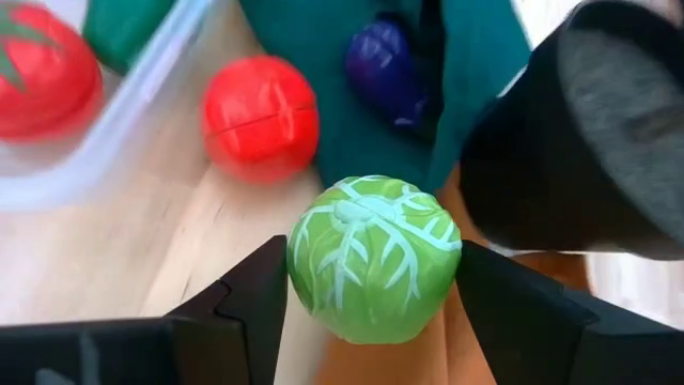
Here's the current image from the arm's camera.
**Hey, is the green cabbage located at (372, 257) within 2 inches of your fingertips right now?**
Yes

